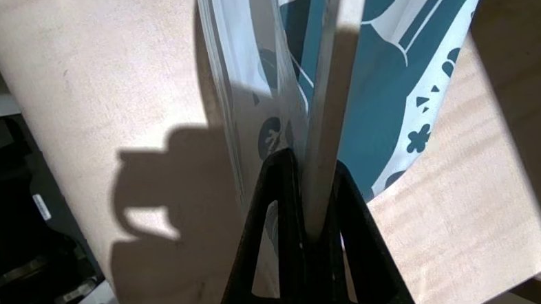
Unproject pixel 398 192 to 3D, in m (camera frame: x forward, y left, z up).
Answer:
(0.211, -0.060, -0.019)

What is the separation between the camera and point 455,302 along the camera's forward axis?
0.214 metres

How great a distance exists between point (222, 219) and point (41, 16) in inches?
4.56

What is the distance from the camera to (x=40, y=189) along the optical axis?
2.193 feet

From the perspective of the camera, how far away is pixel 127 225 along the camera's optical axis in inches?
7.64

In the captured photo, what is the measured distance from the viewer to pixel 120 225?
194 millimetres

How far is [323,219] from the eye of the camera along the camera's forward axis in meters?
0.101

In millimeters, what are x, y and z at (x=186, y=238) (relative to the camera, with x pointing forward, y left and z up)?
(196, 38, -39)

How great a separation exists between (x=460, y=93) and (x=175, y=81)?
5.27 inches

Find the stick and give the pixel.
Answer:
(338, 69)

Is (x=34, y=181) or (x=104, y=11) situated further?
(x=34, y=181)

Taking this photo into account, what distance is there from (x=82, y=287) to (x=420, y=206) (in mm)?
693

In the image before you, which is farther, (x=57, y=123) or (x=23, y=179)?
(x=23, y=179)

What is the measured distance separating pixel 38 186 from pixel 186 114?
0.572 metres

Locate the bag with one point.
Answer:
[414,34]

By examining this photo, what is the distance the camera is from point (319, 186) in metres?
0.098

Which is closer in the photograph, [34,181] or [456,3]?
[456,3]

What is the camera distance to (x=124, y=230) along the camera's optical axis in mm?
194

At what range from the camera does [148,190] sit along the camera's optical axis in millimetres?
195
